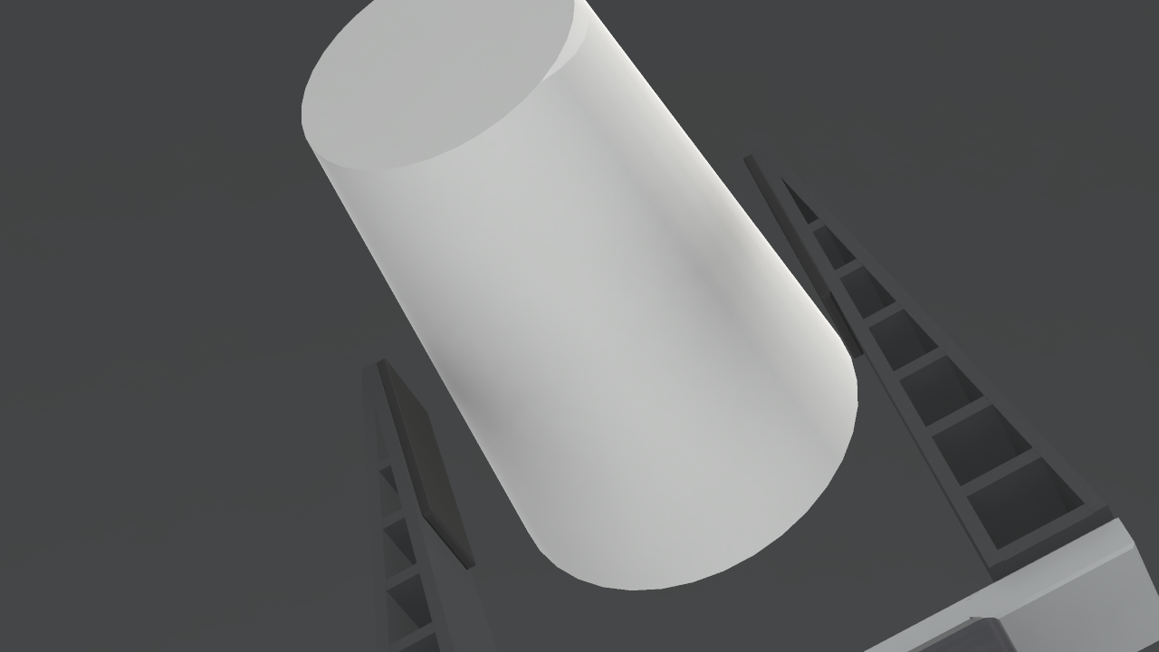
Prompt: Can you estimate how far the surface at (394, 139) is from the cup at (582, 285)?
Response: 42 mm

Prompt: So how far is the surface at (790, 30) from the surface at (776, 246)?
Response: 405 mm

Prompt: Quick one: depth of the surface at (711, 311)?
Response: 397 mm

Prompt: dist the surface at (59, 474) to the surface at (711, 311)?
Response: 1496 mm

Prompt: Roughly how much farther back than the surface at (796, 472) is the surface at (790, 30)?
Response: 1964 mm

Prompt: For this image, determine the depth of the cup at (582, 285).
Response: 380 mm

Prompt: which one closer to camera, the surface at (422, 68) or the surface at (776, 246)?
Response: The surface at (422, 68)

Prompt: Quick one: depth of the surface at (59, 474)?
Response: 1815 mm

